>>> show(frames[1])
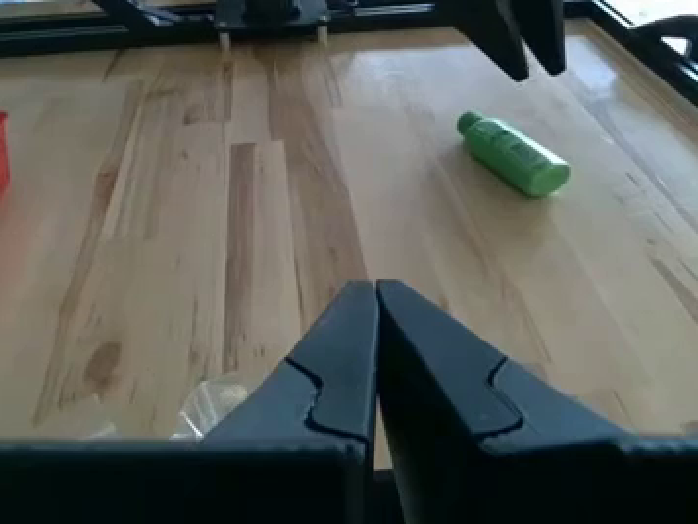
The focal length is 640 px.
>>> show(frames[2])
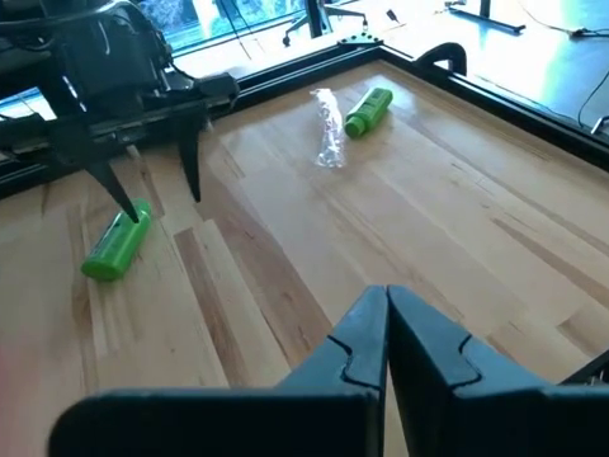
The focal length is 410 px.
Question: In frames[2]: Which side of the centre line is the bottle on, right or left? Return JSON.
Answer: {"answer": "left"}

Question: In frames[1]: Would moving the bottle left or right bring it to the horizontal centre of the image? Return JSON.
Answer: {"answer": "left"}

